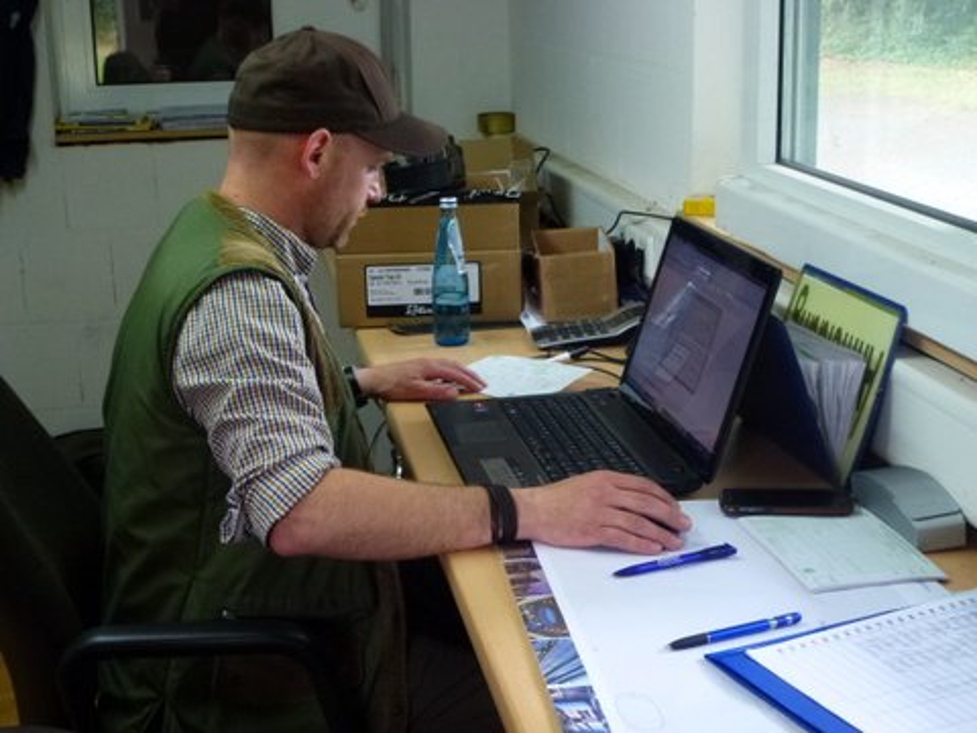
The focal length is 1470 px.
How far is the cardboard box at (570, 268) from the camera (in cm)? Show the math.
Endpoints: (573, 227), (573, 319)
Physical span ≈ 15.9 cm
Span in the image = 319 − 227 = 92 px
Distance = focal length × physical span ÷ span in the image = 1470 × 15.9 ÷ 92 = 254.1 cm
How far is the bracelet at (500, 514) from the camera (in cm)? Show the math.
Endpoints: (499, 484), (507, 545)
Physical span ≈ 6.4 cm
Span in the image = √((507 − 499)² + (545 − 484)²) = 62 px
Distance = focal length × physical span ÷ span in the image = 1470 × 6.4 ÷ 62 = 151.7 cm
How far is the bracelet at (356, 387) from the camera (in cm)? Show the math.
Endpoints: (347, 365), (363, 406)
Physical span ≈ 6.1 cm
Span in the image = √((363 − 347)² + (406 − 365)²) = 44 px
Distance = focal length × physical span ÷ span in the image = 1470 × 6.1 ÷ 44 = 203.8 cm
